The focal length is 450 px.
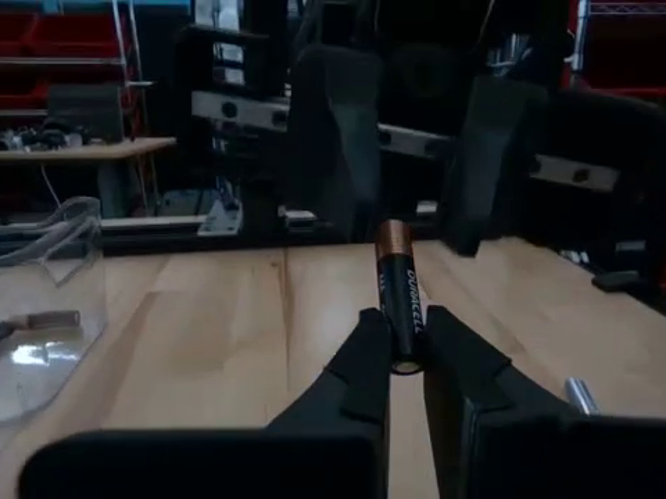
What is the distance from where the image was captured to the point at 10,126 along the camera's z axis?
100.21 inches

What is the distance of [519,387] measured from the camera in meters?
0.066

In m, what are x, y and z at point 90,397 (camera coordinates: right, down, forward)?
(-0.161, 0.098, 0.303)

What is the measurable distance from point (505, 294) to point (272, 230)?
0.980 feet

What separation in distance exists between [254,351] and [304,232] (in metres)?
0.262

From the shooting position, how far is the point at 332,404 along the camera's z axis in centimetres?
6.3

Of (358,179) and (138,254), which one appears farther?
(138,254)

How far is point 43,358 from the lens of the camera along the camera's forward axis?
1.136 ft

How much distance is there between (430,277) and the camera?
1.581 ft

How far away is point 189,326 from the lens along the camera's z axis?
39.2 centimetres

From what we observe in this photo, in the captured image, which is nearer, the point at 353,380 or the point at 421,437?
the point at 353,380

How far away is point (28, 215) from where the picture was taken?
2943mm

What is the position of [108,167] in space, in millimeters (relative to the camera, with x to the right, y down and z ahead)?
(-1260, -465, 2575)

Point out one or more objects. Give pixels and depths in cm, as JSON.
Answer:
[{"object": "copper-topped Duracell battery", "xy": [398, 297], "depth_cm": 10.5}]

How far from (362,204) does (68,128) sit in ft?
9.467

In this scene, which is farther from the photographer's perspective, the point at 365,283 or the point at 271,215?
the point at 271,215

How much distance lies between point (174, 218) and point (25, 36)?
10.310ft

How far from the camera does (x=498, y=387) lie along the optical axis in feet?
0.216
